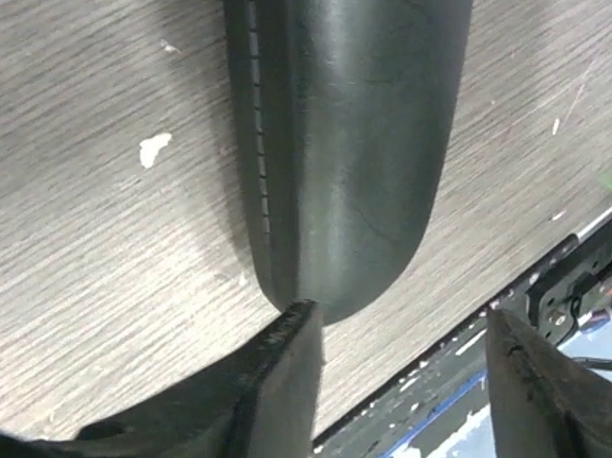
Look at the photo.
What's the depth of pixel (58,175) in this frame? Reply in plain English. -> The depth of pixel (58,175) is 16.1 cm.
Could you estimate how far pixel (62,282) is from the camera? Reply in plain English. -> In this image, the depth of pixel (62,282) is roughly 17.9 cm.
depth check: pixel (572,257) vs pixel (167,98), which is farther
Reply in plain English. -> Of pixel (572,257) and pixel (167,98), the more distant from the viewpoint is pixel (572,257).
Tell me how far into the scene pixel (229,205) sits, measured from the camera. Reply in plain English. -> Looking through the camera, pixel (229,205) is about 19.5 cm away.
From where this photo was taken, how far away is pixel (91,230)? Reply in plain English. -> The depth at pixel (91,230) is 17.5 cm.
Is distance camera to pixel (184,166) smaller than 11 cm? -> no
